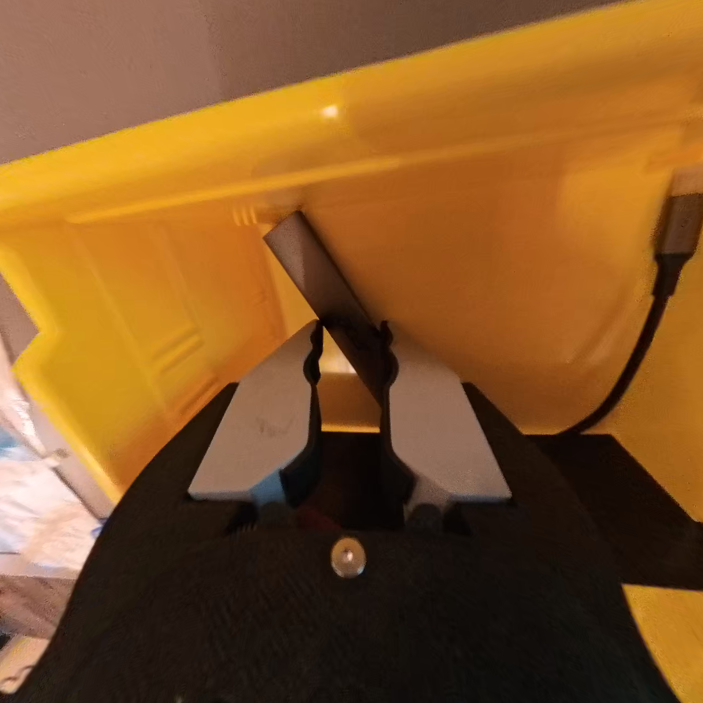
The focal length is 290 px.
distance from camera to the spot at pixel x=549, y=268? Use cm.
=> Roughly 13.3 centimeters.
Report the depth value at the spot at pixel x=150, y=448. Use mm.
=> Roughly 100 millimeters.
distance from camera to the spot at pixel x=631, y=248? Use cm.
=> Roughly 12.4 centimeters.
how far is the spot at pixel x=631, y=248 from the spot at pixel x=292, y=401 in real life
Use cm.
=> Roughly 15.2 centimeters.
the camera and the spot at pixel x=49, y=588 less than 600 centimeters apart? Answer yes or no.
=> Yes.
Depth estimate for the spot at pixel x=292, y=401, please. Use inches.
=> Roughly 3.4 inches.
